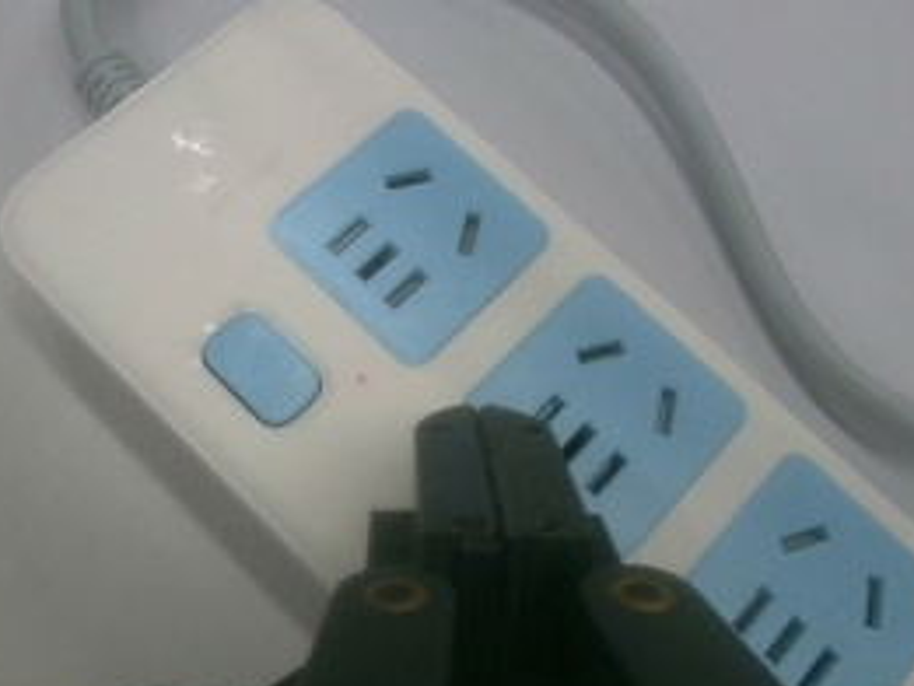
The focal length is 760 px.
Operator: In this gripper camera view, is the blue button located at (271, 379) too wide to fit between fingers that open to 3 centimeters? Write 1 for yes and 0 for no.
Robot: 0
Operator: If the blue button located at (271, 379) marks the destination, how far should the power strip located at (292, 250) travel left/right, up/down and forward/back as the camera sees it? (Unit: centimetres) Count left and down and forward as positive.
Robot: [0.2, 2.1, -0.5]
